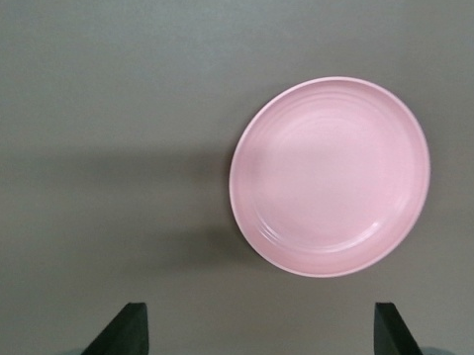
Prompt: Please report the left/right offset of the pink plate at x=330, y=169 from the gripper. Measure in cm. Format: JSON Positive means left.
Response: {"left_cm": -5.4}

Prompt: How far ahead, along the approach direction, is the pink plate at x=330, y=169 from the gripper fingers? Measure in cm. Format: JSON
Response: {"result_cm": 22.3}

